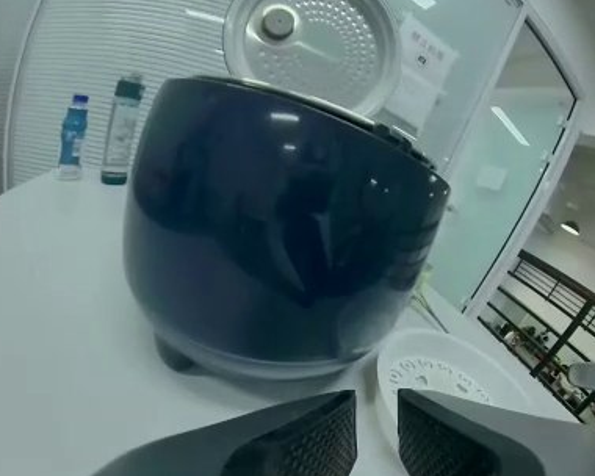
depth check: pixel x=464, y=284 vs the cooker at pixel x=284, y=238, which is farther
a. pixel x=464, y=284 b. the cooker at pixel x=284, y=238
a
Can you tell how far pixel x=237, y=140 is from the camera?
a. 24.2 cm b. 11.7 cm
b
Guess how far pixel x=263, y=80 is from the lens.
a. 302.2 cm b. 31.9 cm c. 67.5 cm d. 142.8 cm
b
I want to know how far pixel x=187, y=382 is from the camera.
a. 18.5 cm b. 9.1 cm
a
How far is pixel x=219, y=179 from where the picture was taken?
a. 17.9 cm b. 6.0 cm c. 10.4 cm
c
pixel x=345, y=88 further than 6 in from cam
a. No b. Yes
b
